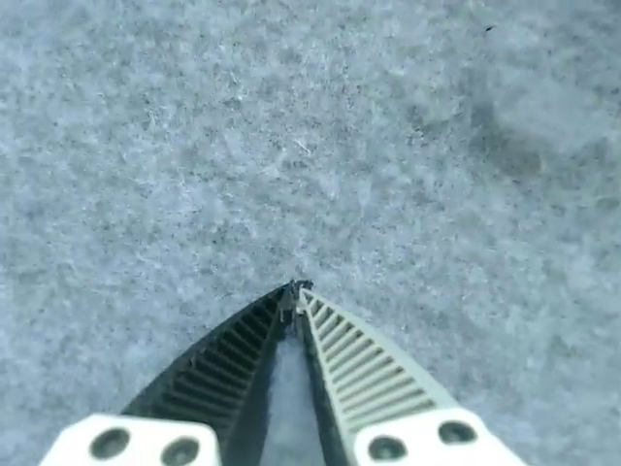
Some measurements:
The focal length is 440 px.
Q: Say which is nearer to the lens: pixel (385, 106) or pixel (420, 426).
A: Pixel (420, 426).
Q: Do you think pixel (254, 382) or pixel (35, 147) is closer to the camera?
A: Pixel (254, 382).
Q: Tell me the distance between the camera and pixel (200, 242). [cm]
A: Around 13.8cm.
Q: what is distance between pixel (385, 106) and pixel (199, 66)
[cm]
A: Around 6.0cm.
Q: I want to know how far pixel (199, 66) is from the camera. [cm]
A: Around 14.0cm.
Q: Between pixel (254, 382) and pixel (200, 242), how far is it in cm?
A: Around 5.6cm.
Q: Looking at this photo, what's the depth of pixel (250, 250) in cm?
A: Around 13.6cm.
